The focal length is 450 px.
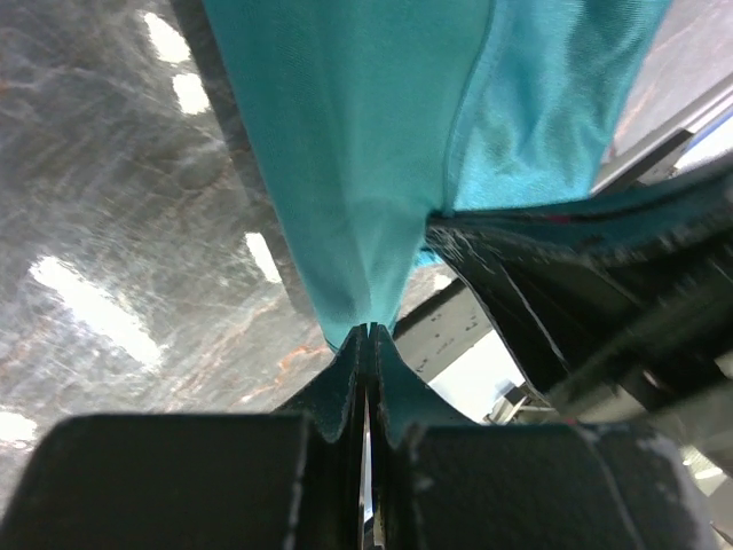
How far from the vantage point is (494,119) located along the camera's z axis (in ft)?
0.54

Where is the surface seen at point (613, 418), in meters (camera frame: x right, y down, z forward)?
(0.065, 0.039, 0.121)

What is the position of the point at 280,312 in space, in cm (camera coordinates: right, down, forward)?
(-3.5, 1.3, 17.0)

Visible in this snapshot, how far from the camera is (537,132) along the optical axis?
182mm

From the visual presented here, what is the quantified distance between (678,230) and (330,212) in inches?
3.59

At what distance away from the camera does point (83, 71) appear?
0.08 m

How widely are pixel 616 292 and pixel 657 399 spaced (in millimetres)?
30

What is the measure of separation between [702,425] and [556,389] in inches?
2.06

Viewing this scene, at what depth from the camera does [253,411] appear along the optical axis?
0.22 m

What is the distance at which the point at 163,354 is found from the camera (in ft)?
0.47

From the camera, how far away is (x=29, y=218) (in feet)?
0.29

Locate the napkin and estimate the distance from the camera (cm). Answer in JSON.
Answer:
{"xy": [367, 160], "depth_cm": 14.1}

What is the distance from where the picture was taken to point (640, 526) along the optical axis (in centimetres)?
2.9

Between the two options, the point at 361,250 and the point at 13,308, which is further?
the point at 361,250

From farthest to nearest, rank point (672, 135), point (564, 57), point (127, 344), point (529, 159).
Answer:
point (672, 135) → point (529, 159) → point (564, 57) → point (127, 344)

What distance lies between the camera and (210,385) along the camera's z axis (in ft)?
0.57

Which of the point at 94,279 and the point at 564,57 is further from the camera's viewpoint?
the point at 564,57

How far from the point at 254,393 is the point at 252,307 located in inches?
2.37
